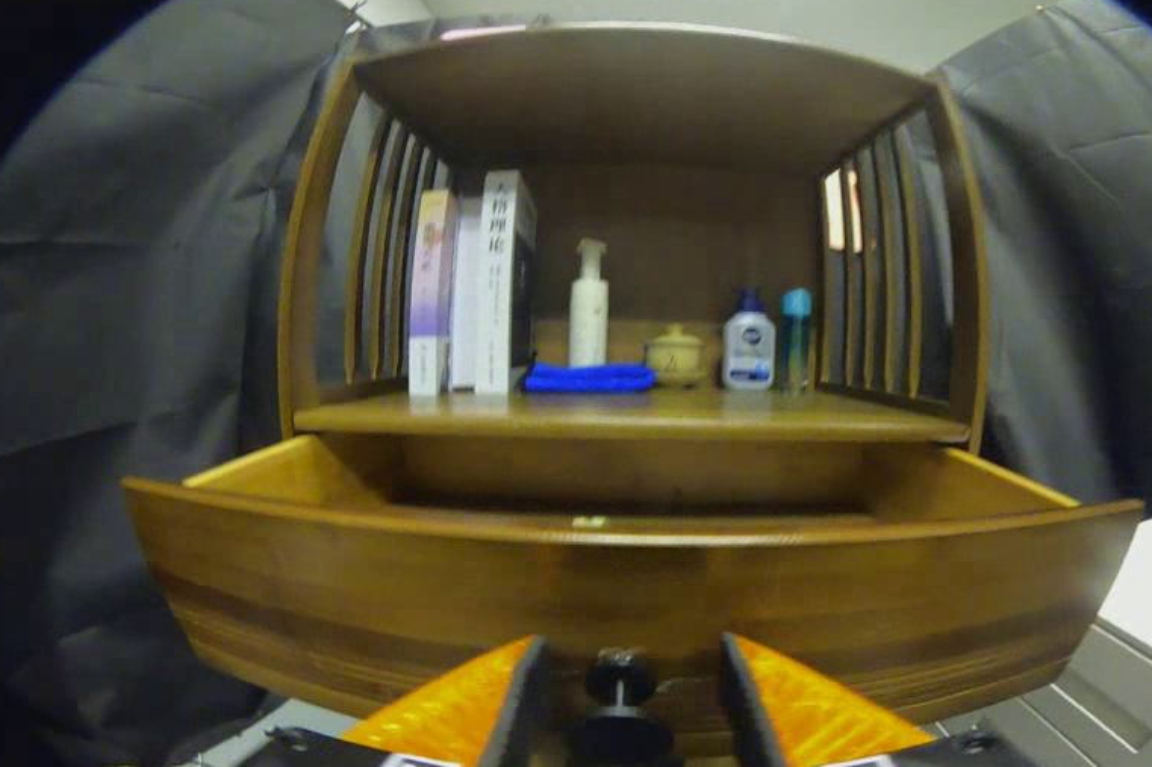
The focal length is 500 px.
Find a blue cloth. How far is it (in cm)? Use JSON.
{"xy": [588, 377], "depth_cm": 49.9}
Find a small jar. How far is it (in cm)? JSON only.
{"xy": [677, 357], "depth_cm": 56.5}
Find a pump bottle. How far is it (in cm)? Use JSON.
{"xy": [588, 306], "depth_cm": 53.7}
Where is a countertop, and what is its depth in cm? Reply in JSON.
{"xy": [635, 415], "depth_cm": 36.2}
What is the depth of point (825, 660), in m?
0.165
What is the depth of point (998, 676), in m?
0.175
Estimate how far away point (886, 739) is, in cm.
7.9
